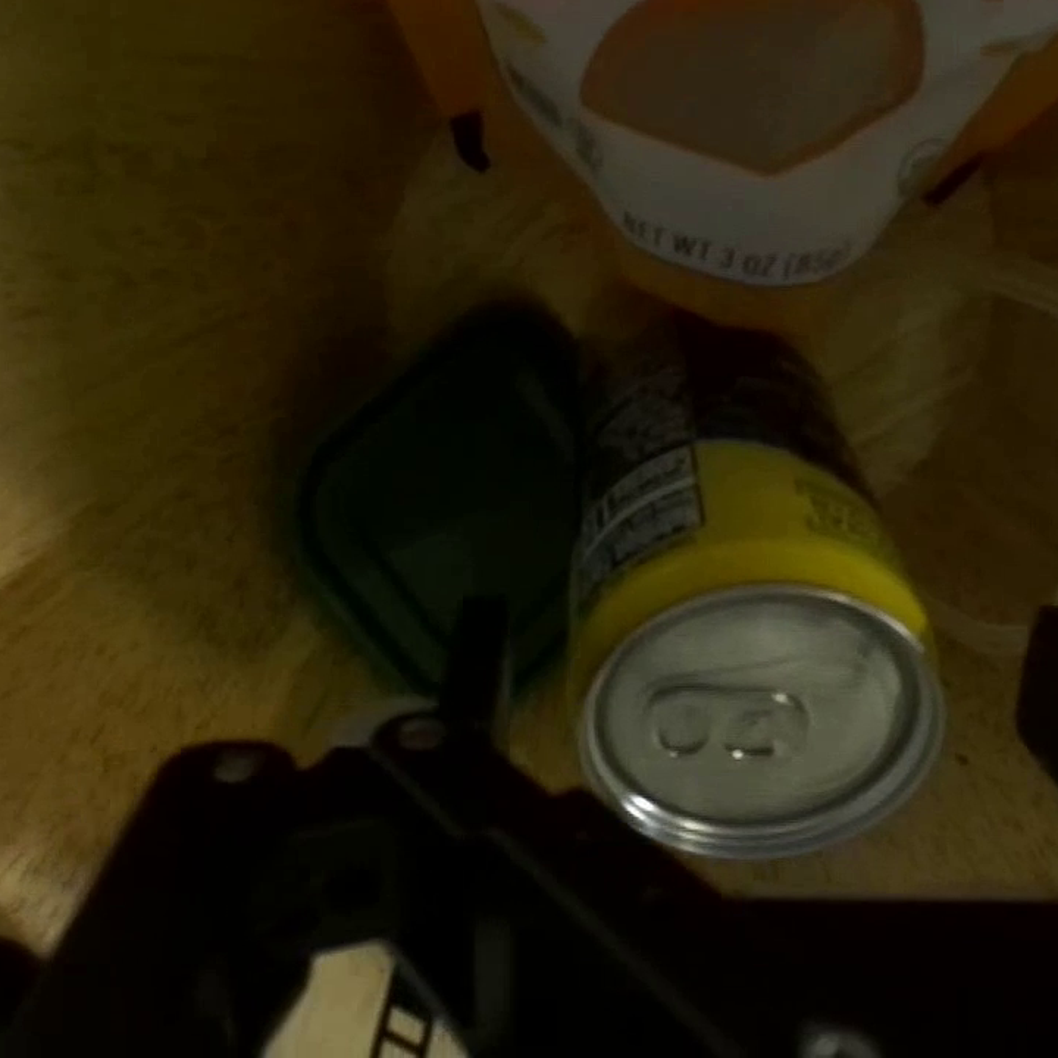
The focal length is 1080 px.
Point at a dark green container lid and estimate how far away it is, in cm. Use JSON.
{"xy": [445, 485], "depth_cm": 25.4}
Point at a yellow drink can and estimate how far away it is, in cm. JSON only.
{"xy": [763, 720], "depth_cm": 16.3}
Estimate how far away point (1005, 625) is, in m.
0.26
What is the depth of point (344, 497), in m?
0.25
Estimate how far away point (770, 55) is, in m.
0.16
